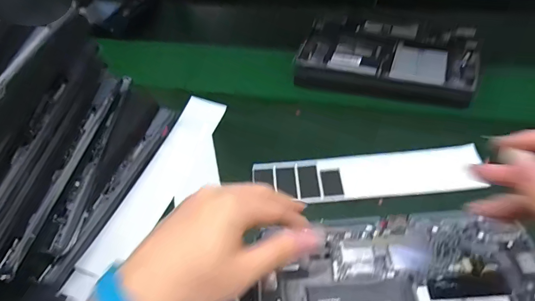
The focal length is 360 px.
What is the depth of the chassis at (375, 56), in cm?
55.3
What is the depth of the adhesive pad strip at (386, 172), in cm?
42.9
